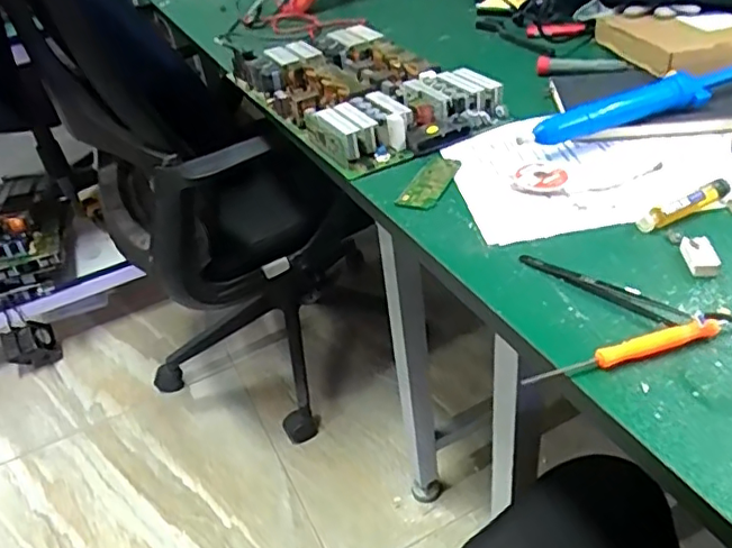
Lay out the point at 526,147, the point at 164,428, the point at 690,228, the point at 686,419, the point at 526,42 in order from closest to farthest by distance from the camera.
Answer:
the point at 686,419
the point at 690,228
the point at 526,147
the point at 526,42
the point at 164,428

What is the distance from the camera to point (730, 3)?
0.787m

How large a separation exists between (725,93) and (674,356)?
1.368 feet

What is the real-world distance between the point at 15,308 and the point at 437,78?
1.308 metres

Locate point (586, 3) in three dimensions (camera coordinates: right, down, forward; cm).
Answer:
(31.9, -39.2, 91.4)

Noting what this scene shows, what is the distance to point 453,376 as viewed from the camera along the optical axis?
146.8 centimetres

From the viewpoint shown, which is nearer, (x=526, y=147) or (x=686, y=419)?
(x=686, y=419)

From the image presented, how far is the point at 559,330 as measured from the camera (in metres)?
0.413

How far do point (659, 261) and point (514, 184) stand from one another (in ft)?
0.497

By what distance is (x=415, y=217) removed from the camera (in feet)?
1.792

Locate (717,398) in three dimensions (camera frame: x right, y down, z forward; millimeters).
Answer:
(198, 70, 356)

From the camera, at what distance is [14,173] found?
2.504 metres

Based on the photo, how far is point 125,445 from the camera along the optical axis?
1.411m

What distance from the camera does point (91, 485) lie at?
1321mm

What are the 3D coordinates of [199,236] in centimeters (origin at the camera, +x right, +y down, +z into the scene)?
(-27.4, -6.2, 104.1)

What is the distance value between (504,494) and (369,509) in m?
0.572

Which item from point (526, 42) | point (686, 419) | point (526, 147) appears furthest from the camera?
point (526, 42)

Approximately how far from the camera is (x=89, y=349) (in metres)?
1.692

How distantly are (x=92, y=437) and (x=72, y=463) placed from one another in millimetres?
76

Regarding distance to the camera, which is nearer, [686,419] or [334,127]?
[686,419]

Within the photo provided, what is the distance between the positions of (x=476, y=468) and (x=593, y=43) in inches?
30.96

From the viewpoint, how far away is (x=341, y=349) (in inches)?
58.80

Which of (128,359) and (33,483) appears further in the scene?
(128,359)
